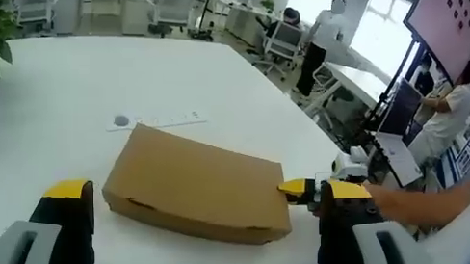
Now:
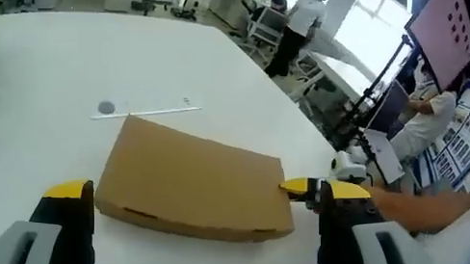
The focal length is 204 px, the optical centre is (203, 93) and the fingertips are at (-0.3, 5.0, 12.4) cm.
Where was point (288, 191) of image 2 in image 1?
[286, 192]
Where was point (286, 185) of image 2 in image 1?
[284, 186]
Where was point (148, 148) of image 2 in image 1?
[152, 151]
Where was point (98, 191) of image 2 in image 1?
[106, 185]
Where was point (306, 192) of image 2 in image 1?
[304, 192]
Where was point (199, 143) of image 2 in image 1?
[202, 148]
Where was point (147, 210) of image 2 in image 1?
[148, 202]
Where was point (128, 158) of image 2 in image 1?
[135, 160]
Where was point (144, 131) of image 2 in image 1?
[151, 138]
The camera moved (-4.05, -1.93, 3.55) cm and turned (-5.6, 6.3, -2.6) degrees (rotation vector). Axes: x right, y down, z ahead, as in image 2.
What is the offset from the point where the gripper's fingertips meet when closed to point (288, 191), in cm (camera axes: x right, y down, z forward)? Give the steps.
Match in image 1: (286, 192)
Lens distortion: large, but it has little effect on this depth
With the camera's turn undone = (286, 192) rotated by (5.6, -6.3, 2.6) degrees = (254, 168)
Shift in x = 254 - 288 = -34 px
Pixels from centre = 254 - 203 = 51 px
Depth = (focal length × move right - pixels from centre × move ahead) / shift = (204 × (-4.05) - 51 × 3.55) / (-34) = (-826.2 - 181.05) / (-34) = -1007.25 / (-34) = 29.6 cm
Right of the camera ≈ 14.5 cm
Down from the camera ≈ 16.5 cm
From the fingertips = (right, down, depth) - fingertips = (14.5, 16.5, 29.6) - (-0.3, 5.0, 12.4) = (14.8, 11.5, 17.2) cm
Would closing now pinch that exact spot? no
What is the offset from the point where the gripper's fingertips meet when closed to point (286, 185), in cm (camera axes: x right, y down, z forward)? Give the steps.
Match in image 1: (284, 186)
Lens distortion: large, but it has little effect on this depth
With the camera's turn undone = (284, 186) rotated by (5.6, -6.3, 2.6) degrees = (253, 163)
Shift in x = 253 - 286 = -33 px
Pixels from centre = 253 - 203 = 50 px
Depth = (focal length × move right - pixels from centre × move ahead) / shift = (204 × (-4.05) - 50 × 3.55) / (-33) = (-826.2 - 177.5) / (-33) = -1003.7 / (-33) = 30.4 cm
Right of the camera ≈ 14.2 cm
Down from the camera ≈ 15.8 cm
From the fingertips = (right, down, depth) - fingertips = (14.2, 15.8, 30.4) - (-0.3, 5.0, 12.4) = (14.5, 10.8, 18.0) cm
Would closing now pinch that exact spot? no
